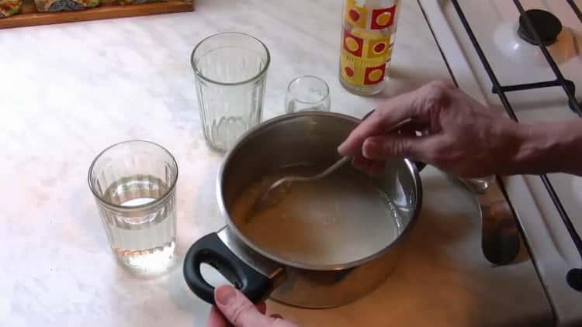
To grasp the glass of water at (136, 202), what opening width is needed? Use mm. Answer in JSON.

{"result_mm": 67}

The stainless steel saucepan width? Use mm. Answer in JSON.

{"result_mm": 163}

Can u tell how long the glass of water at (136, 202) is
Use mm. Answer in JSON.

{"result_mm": 114}

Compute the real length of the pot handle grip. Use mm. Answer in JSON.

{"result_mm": 73}

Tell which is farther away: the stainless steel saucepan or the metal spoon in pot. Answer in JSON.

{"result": "metal spoon in pot"}

